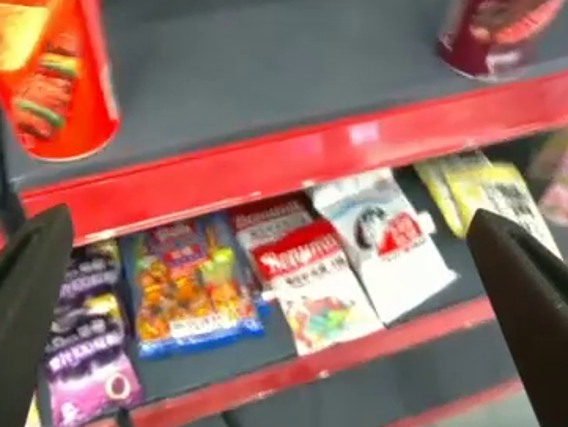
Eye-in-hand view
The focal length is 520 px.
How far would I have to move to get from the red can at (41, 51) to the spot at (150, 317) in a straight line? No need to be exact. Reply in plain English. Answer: A straight line from the red can at (41, 51) to the spot at (150, 317) would be 46 cm long.
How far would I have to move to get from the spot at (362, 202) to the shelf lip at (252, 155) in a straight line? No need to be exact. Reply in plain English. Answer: A straight line from the spot at (362, 202) to the shelf lip at (252, 155) would be 47 cm long.
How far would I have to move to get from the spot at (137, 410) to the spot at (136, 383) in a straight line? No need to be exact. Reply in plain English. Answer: A straight line from the spot at (137, 410) to the spot at (136, 383) would be 3 cm long.
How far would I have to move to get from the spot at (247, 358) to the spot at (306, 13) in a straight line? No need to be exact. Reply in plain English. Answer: A straight line from the spot at (247, 358) to the spot at (306, 13) would be 43 cm long.
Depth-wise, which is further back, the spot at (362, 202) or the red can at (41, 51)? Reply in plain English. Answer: Comparing the red can at (41, 51) and the spot at (362, 202), the more distant object is the spot at (362, 202).
